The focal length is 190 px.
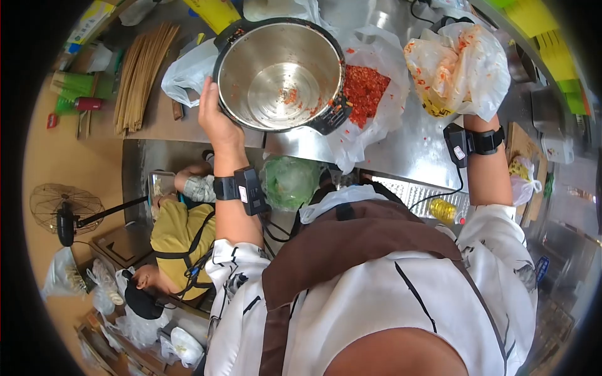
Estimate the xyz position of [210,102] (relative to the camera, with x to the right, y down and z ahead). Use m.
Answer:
(-0.159, -0.128, 0.228)

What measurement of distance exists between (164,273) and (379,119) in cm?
87.0

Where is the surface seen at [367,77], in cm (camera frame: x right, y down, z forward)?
(10.7, -25.3, 37.3)

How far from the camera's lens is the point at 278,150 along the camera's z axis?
55.5cm

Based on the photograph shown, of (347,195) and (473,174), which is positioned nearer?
(473,174)

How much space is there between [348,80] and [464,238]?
405 millimetres

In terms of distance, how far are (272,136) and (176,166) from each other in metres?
1.179

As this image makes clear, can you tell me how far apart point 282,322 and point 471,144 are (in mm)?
346

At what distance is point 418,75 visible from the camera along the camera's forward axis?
0.225 metres

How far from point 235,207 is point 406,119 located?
17.99 inches

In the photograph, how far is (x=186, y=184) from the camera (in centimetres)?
82.8

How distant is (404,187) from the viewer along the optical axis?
137.4 cm

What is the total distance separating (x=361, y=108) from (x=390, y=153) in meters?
0.156

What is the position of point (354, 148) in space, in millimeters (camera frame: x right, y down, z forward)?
(65, -79, 359)

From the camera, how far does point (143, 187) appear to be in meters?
1.226

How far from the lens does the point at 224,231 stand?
0.291 meters

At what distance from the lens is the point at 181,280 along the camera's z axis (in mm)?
524

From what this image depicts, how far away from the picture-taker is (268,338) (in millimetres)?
141

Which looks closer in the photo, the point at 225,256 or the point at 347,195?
the point at 225,256

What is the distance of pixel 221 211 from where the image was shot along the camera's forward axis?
287 mm
